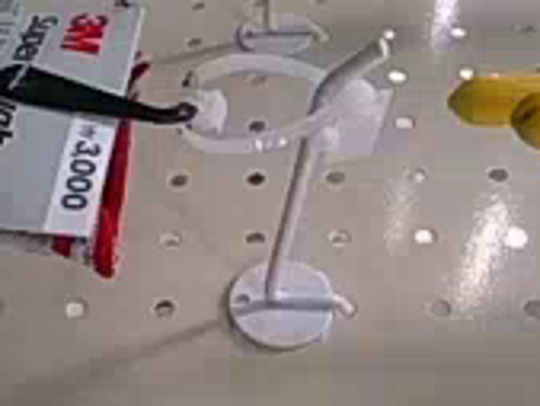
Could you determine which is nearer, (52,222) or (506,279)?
(52,222)

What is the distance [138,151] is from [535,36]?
0.177m

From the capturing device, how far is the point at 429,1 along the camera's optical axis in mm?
335

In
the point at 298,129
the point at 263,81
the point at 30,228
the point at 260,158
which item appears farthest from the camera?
the point at 263,81

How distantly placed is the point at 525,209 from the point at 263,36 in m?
0.137

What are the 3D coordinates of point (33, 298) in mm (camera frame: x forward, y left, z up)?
(223, 79, -32)

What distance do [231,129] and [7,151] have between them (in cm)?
14.6

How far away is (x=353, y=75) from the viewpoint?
147 millimetres

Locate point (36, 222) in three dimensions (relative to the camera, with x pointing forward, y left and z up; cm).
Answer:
(13.1, 4.6, -0.4)

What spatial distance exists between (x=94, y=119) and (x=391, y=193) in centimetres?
13.3

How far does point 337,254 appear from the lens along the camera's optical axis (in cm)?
23.6

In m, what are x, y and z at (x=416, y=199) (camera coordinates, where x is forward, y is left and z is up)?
(0.252, -0.051, 0.001)

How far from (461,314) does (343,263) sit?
0.040m

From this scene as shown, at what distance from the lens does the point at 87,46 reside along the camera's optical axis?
16.5 cm

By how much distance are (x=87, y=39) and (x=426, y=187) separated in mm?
138

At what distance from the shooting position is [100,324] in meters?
0.216

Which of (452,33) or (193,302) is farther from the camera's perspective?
(452,33)

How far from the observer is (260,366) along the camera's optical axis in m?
0.207

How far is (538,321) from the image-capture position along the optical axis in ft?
0.715

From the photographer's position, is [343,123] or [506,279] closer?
[343,123]

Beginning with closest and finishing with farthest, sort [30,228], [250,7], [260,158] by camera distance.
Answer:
[30,228], [260,158], [250,7]

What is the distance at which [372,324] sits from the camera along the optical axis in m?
0.217

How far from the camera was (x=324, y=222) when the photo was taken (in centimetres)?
24.5
